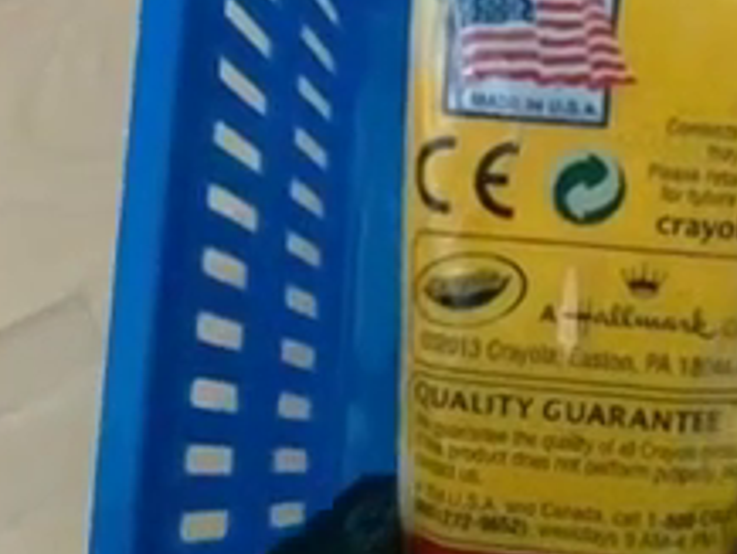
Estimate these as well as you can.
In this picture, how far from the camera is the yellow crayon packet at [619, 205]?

8.6 cm

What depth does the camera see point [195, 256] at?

11.9 cm

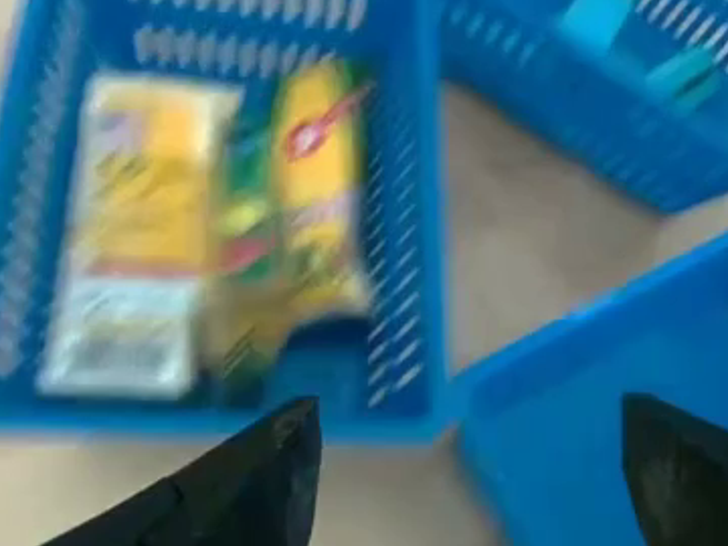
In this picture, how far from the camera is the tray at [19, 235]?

17.4 cm

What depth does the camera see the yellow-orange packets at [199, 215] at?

19.6 cm

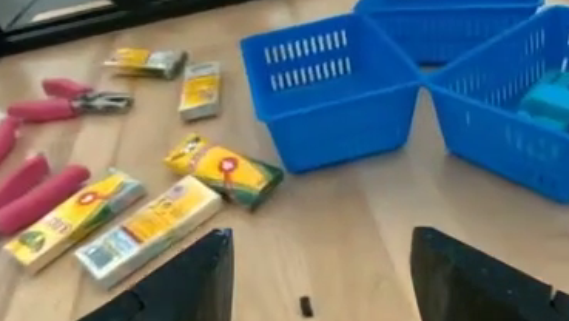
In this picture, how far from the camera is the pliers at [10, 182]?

39.9 cm

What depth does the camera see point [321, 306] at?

26.9 cm

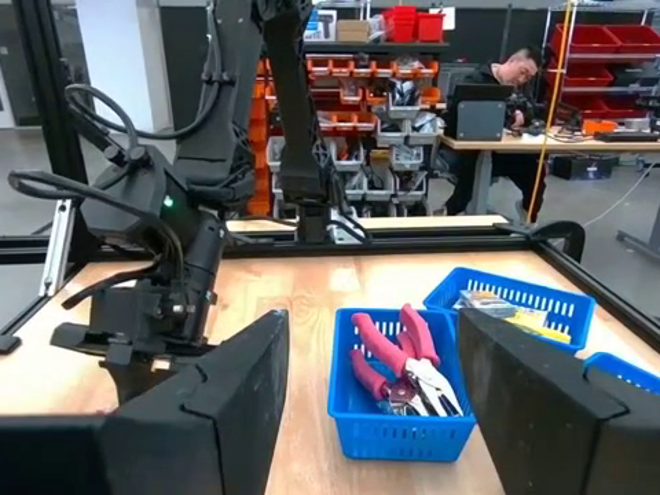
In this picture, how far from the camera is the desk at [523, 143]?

256.9 cm

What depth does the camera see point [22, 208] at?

319.4 cm

